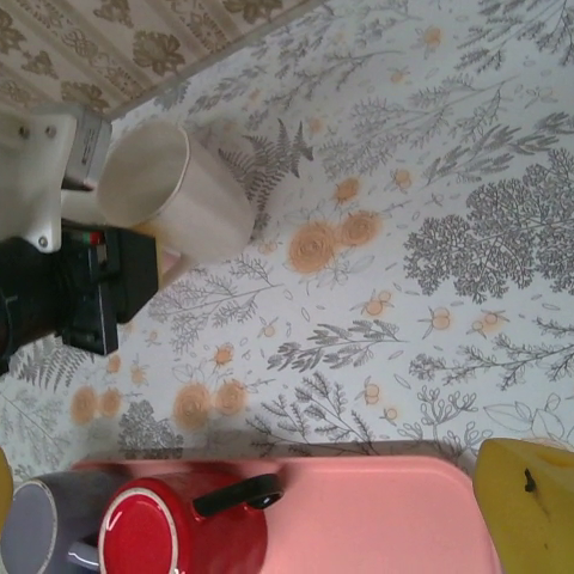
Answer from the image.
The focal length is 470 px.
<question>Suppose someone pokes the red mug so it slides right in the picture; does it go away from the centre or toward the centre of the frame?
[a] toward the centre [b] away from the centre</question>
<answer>[a]</answer>
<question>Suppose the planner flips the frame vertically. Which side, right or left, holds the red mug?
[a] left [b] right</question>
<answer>[a]</answer>
